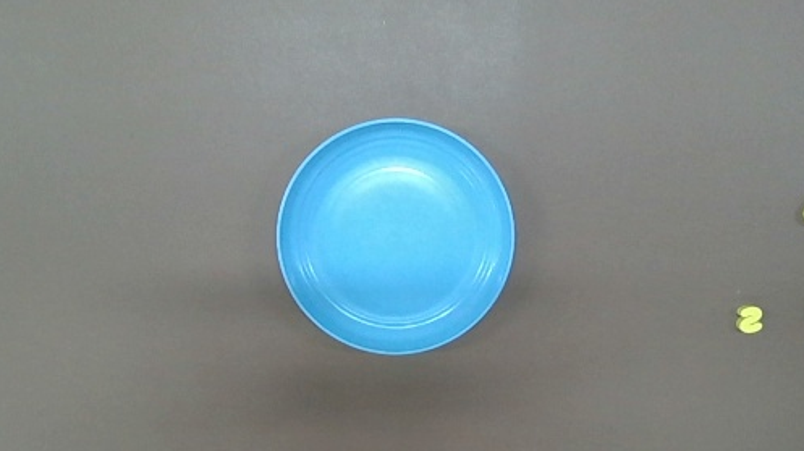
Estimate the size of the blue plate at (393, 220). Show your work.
True size ≈ 19.6 cm
Edges: (277, 236), (513, 236)
Size in the image = 513 - 277 = 236 px
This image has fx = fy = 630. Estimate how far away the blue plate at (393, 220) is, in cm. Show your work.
Depth = focal length · true size / size in the image = 630 · 19.6 / 236 = 52.3 cm
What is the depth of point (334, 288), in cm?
54.4
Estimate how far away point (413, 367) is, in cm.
57.0
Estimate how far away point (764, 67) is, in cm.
50.8
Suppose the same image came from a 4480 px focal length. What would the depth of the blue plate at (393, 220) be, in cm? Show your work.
Depth = focal length · true size / size in the image = 4480 · 19.6 / 236 = 372.1 cm
